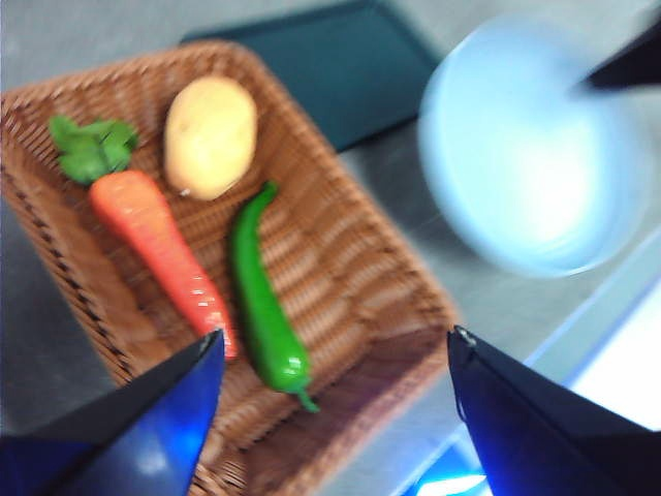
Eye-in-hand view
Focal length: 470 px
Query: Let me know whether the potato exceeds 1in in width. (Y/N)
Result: Y.
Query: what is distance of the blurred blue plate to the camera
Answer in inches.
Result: 15.3
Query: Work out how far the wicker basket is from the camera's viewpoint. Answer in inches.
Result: 13.5
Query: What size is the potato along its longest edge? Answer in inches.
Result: 3.6
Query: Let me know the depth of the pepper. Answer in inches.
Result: 11.8
